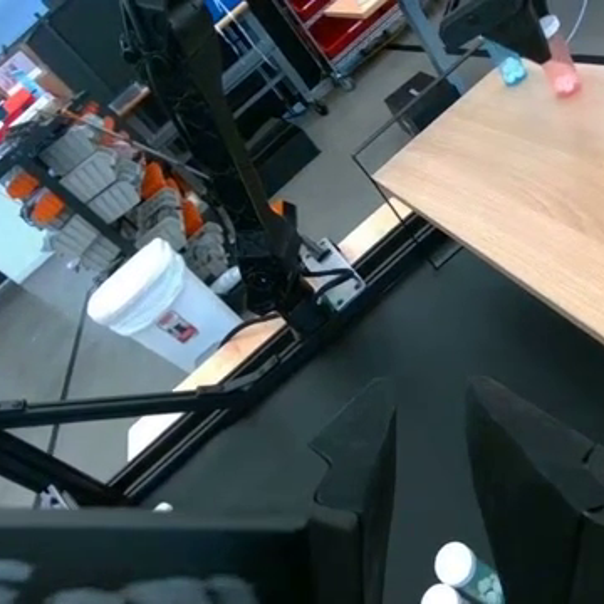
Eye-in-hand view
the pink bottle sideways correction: Right by 140 mm
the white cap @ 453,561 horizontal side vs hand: Right
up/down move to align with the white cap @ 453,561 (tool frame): Down by 217 mm
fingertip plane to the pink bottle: 392 mm
